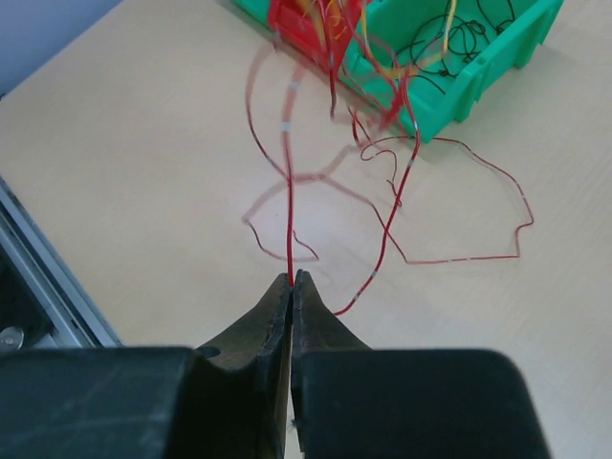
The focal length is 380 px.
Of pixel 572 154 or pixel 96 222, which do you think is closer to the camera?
pixel 572 154

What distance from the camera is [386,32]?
0.37 meters

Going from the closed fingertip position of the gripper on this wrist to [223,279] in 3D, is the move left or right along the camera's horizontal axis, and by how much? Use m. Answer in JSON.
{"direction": "left", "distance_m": 0.074}

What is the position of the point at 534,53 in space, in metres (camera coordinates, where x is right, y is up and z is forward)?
(0.235, 0.186, 0.388)

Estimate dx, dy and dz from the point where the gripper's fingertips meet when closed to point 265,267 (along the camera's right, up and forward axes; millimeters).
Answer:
(-34, -13, 204)

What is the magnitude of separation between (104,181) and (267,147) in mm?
190

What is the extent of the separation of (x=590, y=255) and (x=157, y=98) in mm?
476

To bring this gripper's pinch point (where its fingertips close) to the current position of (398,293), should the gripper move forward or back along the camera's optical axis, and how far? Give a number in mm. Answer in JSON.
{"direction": "forward", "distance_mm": 175}

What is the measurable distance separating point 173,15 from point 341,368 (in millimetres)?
594

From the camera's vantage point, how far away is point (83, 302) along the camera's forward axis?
36.9 centimetres

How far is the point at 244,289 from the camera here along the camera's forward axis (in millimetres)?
348

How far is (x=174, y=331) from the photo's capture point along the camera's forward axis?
345 millimetres

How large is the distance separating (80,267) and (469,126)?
1.371 ft

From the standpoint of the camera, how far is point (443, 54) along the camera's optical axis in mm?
399

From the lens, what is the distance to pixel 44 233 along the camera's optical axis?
1.347 feet

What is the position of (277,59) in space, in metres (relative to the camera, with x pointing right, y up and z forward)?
(-0.036, 0.204, 0.445)

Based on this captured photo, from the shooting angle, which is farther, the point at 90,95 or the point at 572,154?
the point at 90,95

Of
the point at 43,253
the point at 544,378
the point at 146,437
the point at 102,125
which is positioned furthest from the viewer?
the point at 102,125

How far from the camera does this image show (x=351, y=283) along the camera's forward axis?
0.33 meters

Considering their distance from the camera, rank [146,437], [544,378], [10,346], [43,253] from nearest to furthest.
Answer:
[146,437]
[544,378]
[10,346]
[43,253]

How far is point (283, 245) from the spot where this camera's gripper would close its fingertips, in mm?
209

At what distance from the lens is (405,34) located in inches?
15.73

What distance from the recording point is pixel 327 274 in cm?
34.0

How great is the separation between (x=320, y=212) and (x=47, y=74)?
44.1cm

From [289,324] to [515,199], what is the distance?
0.31m

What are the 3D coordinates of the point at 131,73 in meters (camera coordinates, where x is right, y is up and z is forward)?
(-0.226, 0.204, 0.480)

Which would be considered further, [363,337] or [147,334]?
[147,334]
